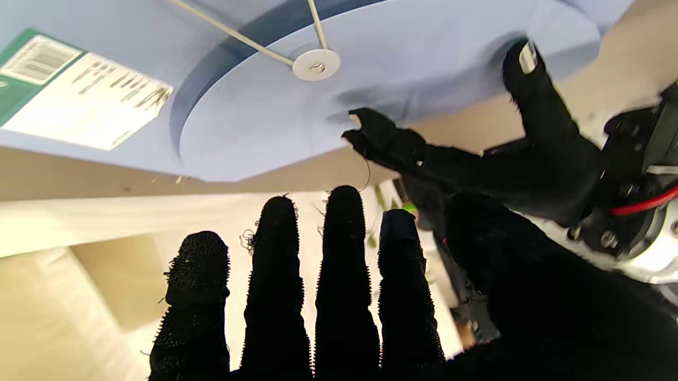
Question: closer one? the spot at 156,125 / the spot at 115,86
Answer: spot at 115,86

Question: Depth reading at the spot at 509,181? Answer in centimeters. Just the number.
Answer: 18.3

Question: Need to know the nearer one: the spot at 166,207 or the spot at 624,157.
Answer: spot at 624,157

